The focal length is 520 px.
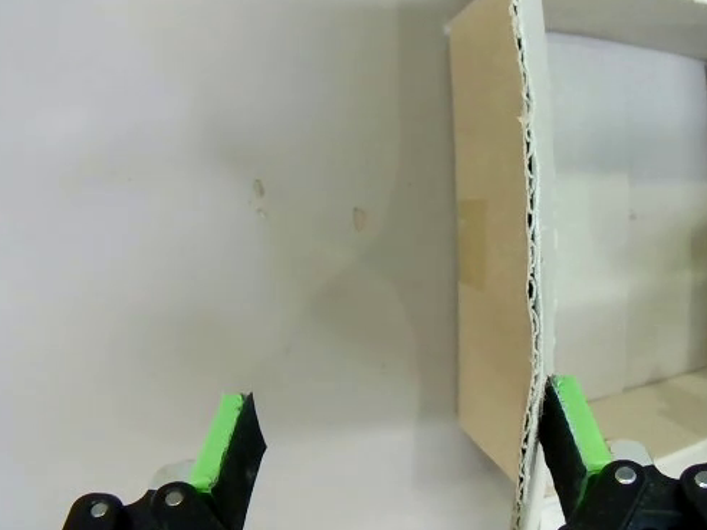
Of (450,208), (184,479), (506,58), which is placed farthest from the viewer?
(450,208)

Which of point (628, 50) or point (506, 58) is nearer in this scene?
point (506, 58)

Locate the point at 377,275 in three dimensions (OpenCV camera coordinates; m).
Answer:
(0.014, 0.006, 0.297)

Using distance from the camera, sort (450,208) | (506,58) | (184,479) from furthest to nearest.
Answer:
1. (450,208)
2. (506,58)
3. (184,479)

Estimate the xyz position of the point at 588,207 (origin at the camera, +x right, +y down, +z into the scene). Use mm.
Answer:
(153, -37, 314)

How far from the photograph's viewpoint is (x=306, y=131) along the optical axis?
0.281 m

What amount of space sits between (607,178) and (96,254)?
1.050 ft

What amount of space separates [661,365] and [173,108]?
1.237ft

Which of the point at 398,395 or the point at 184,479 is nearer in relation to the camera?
the point at 184,479

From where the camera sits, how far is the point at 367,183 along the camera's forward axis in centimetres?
29.0

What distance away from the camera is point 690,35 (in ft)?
0.891

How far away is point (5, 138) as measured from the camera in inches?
9.78

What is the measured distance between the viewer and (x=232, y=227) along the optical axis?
279 millimetres

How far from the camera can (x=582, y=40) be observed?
0.989 feet

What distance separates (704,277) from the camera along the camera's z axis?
1.119 ft

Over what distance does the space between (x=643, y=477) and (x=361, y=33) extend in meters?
0.268

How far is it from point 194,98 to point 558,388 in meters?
0.237

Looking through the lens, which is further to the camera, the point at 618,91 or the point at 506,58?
the point at 618,91

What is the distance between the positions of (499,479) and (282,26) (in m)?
0.321

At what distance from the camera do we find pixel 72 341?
0.268 metres

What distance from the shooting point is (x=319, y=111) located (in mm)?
281

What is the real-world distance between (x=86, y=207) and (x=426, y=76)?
0.209 metres

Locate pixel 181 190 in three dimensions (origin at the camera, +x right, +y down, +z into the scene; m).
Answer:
(-0.094, -0.041, 0.272)
